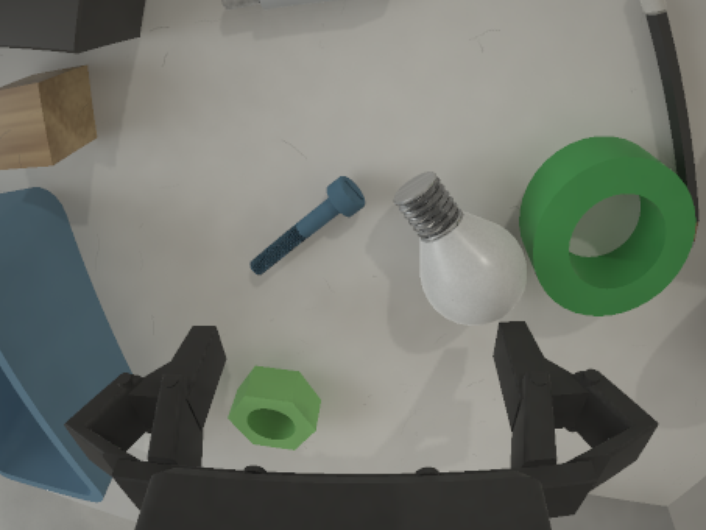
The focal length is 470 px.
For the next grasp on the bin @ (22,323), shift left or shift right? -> left
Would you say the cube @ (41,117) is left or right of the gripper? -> left
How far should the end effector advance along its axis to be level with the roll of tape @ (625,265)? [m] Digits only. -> 0.012
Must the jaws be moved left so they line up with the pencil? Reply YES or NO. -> NO
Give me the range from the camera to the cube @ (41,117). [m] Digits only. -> 0.098
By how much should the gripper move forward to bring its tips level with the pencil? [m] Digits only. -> 0.017
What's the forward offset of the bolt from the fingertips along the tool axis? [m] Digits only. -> 0.015
